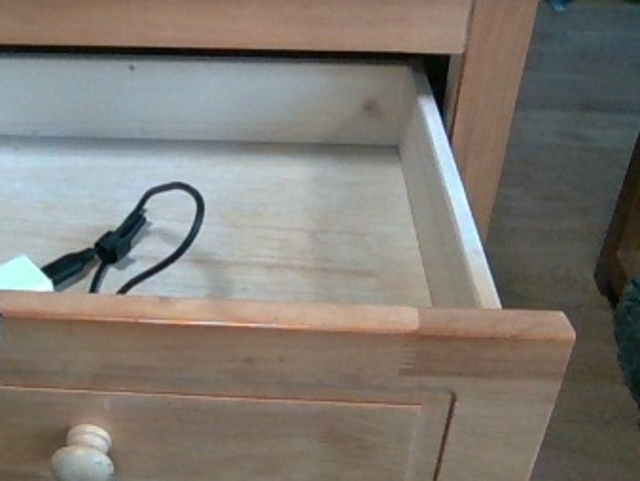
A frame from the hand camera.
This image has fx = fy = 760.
Looking at this frame, should the TCP go left to align with the round pale knob at (86,459)? -> yes
Does the robot need to move its hand up or down, as its camera sees things, to point at the round pale knob at (86,459)? -> down
Moving forward 20 cm along where it's aimed, does the hand stay short of the round pale knob at (86,459)? -> no
